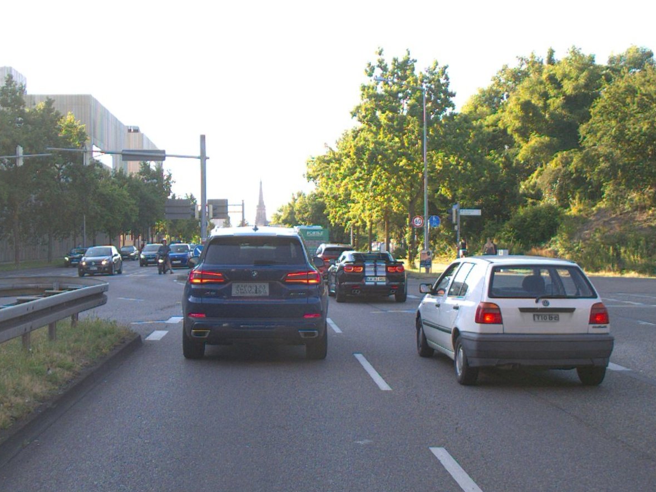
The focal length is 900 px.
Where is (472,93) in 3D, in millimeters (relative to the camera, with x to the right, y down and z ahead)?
(12428, -12553, 78559)

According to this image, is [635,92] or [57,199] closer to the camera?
[635,92]

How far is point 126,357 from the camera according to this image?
1192cm

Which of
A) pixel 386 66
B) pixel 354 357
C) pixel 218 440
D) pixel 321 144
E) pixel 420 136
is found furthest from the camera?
pixel 321 144

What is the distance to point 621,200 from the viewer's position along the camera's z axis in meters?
50.5

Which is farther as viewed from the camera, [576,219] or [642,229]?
[576,219]

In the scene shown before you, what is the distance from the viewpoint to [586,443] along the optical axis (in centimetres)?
752

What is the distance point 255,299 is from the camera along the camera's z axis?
11.1 m

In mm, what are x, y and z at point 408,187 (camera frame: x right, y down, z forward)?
(4728, -3282, 53423)

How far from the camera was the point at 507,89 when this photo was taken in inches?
2949

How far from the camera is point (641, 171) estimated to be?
162 feet

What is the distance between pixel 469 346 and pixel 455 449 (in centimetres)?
307

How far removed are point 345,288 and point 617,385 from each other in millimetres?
13612

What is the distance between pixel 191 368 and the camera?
37.7ft

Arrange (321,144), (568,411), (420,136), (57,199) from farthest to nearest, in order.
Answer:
(57,199)
(321,144)
(420,136)
(568,411)

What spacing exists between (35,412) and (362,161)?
46.2m

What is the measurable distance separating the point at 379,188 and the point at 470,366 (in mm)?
47676

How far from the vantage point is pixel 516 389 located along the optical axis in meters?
10.1

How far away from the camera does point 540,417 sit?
8584 mm

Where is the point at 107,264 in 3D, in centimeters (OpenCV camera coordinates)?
(-1113, 91, 4471)

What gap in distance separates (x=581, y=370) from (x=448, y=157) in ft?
132

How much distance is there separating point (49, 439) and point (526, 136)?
61262mm
